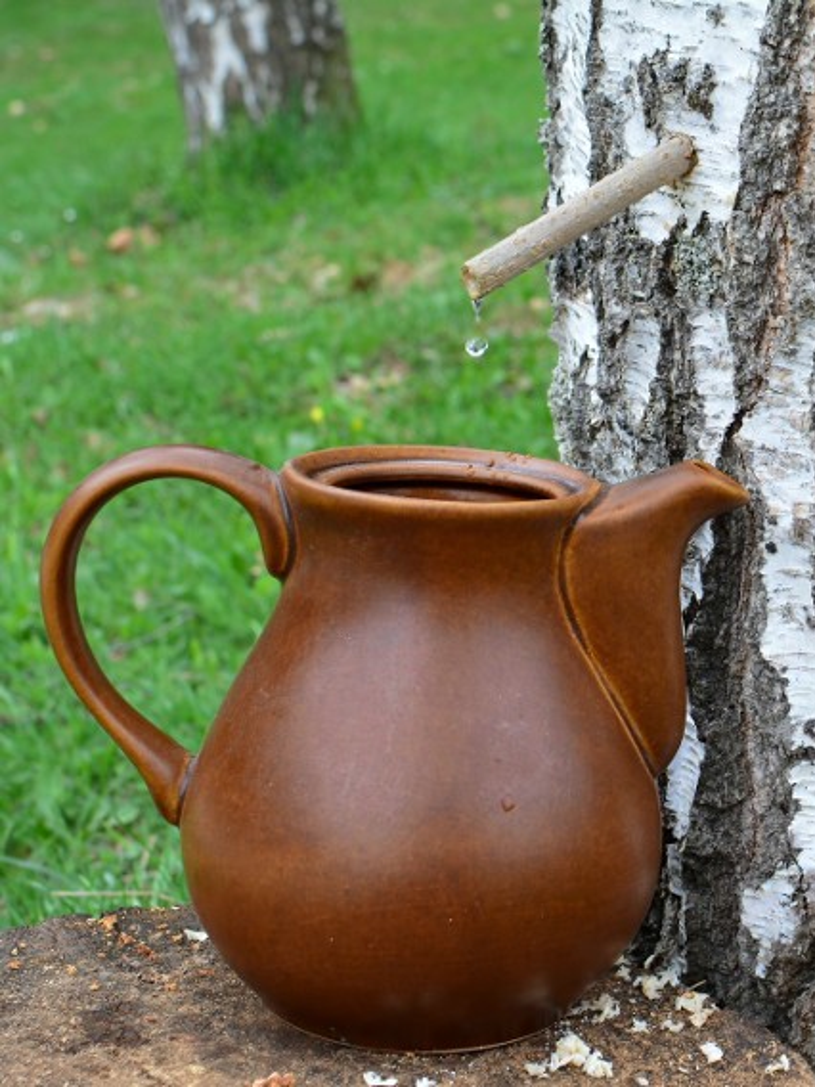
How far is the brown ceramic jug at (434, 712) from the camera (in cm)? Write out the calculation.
Endpoints: (61, 504), (745, 500)
Physical span ~ 18.7 cm
Span in the image = sqrt((745 - 61)**2 + (504 - 500)**2) = 684 px
Focal length ~ 3880 px
Depth = focal length * physical span / span in the image = 3880 * 18.7 / 684 = 106.1 cm
